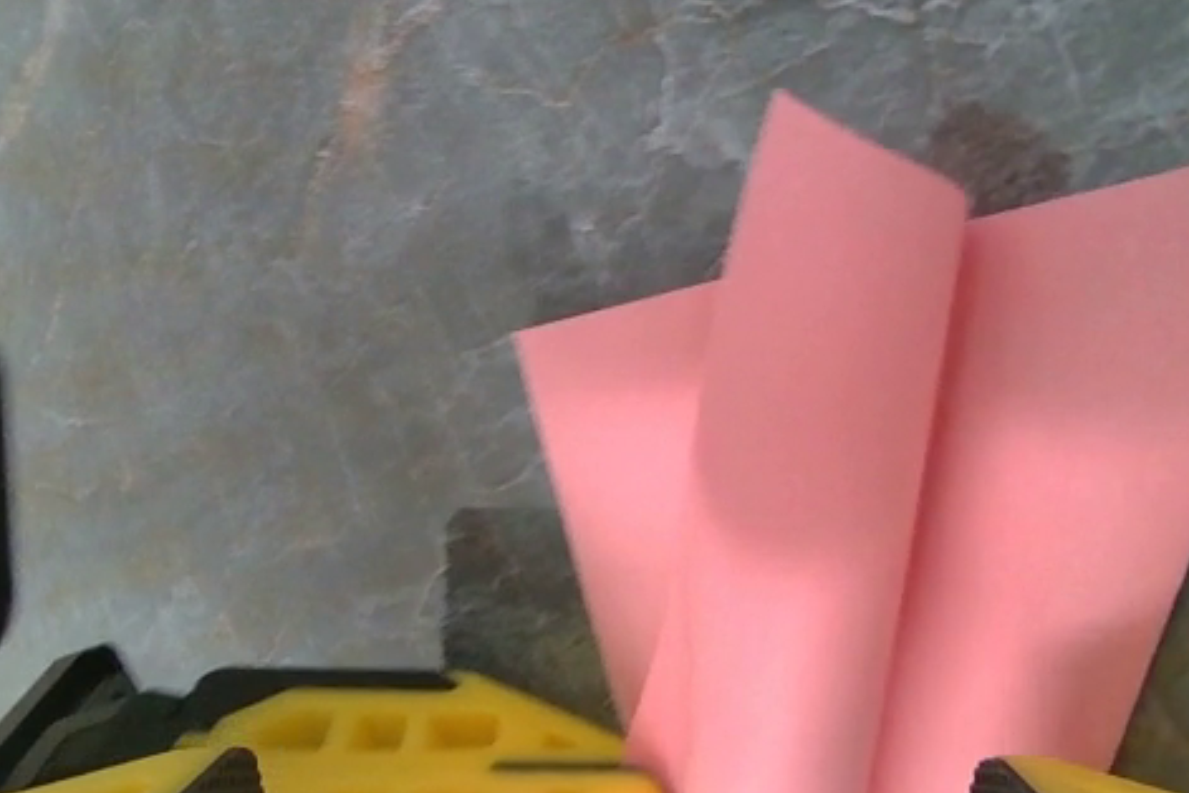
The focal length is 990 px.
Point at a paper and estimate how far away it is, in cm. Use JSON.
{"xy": [930, 536], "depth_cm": 10.0}
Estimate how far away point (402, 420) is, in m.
0.165
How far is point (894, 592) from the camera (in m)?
0.101
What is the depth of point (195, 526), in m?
0.238
